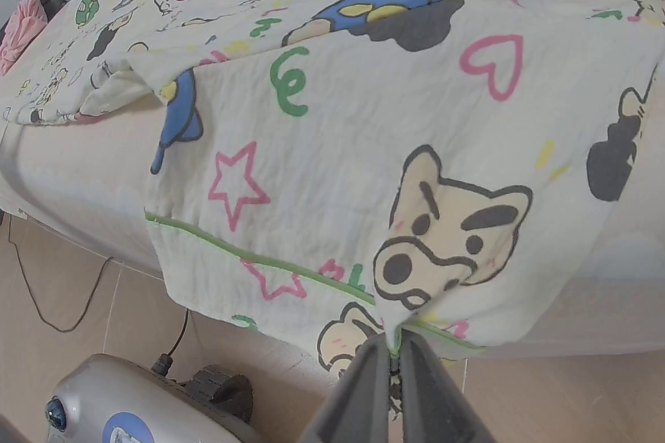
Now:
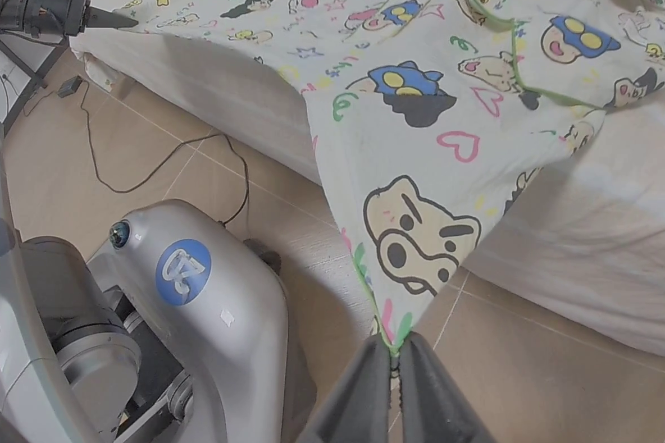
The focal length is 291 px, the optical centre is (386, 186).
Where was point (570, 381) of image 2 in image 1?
[620, 390]
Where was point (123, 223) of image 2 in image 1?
[56, 400]
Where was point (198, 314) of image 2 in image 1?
out of view
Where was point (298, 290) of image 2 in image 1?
[281, 408]
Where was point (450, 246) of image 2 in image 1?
moved
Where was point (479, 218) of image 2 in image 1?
moved
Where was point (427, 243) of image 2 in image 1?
moved
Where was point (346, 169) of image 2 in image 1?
moved
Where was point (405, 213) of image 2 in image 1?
moved
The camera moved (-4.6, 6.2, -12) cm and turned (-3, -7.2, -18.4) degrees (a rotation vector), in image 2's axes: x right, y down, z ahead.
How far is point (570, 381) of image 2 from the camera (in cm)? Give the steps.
Same point in image 1: (620, 390)
Lens distortion: too large to triangulate
Depth by eye ≈ 43.5 cm
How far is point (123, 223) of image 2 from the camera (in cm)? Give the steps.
Same point in image 1: (56, 400)
Lens distortion: too large to triangulate
Depth by eye ≈ 37.2 cm
